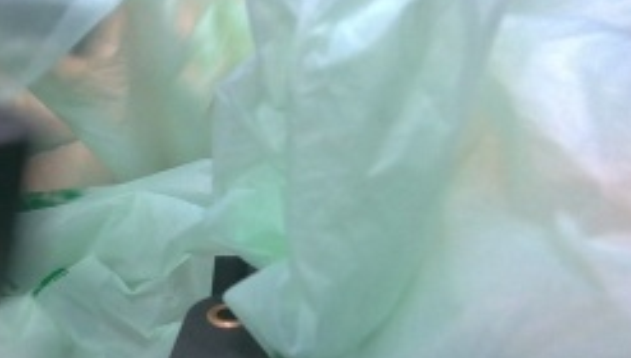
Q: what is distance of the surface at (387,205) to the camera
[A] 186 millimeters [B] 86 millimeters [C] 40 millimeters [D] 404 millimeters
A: [B] 86 millimeters
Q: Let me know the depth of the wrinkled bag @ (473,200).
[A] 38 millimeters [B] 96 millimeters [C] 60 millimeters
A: [B] 96 millimeters
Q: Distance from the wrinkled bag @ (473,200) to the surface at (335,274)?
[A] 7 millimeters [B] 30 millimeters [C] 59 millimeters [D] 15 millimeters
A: [B] 30 millimeters
